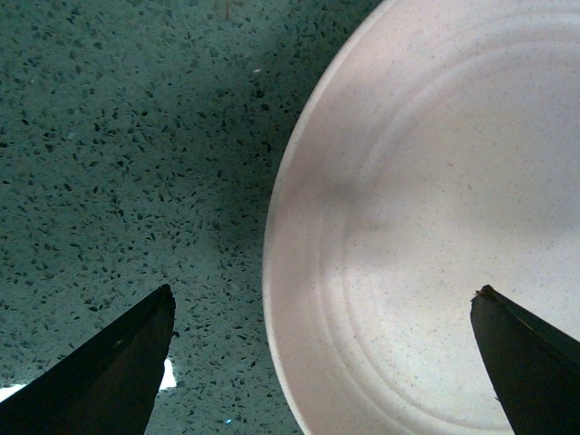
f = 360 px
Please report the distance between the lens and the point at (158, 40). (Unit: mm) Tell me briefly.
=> 119 mm.
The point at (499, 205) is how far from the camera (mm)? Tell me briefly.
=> 137 mm from the camera.
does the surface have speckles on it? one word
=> Yes
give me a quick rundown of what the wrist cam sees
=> A pale, pinkish-white round dish with a raised rim sits on a dark green speckled surface, partly cut off by the right side of the frame. Two black gripper fingers poke in from the lower corners. There's also a small bright white patch at the lower left.
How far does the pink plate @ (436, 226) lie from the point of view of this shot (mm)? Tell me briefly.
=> I'd say 136 mm.
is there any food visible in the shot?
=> No, there's no food in view.
